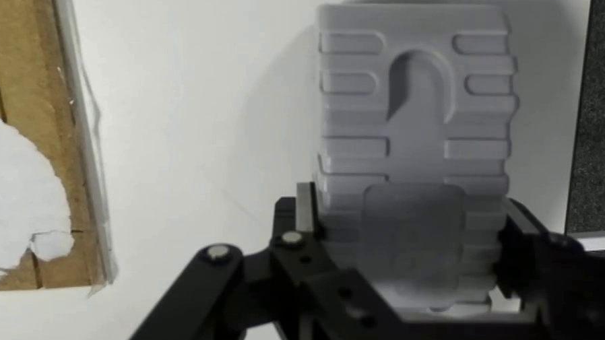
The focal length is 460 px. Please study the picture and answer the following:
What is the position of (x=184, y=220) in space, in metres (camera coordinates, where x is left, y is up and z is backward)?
(0.049, -0.021, -0.193)

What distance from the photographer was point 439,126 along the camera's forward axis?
13.5cm

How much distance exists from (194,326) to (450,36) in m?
0.10

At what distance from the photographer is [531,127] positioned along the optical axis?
0.588 ft

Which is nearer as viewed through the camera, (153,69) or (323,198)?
(323,198)

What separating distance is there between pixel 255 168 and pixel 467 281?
89 mm

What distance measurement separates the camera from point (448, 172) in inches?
5.39

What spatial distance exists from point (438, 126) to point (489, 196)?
0.087ft

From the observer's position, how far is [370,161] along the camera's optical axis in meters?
0.14

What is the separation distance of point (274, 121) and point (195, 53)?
0.04 m

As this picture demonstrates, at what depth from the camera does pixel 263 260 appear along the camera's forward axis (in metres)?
0.12

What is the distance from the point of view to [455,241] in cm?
14.2

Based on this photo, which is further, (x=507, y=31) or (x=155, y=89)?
(x=155, y=89)

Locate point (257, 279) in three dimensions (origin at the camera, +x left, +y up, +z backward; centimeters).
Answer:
(1.1, -2.7, -11.7)

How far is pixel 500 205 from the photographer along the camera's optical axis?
13.9 centimetres

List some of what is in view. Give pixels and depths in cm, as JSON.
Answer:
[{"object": "white table", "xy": [184, 81], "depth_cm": 17.6}]

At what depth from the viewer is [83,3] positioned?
0.549ft
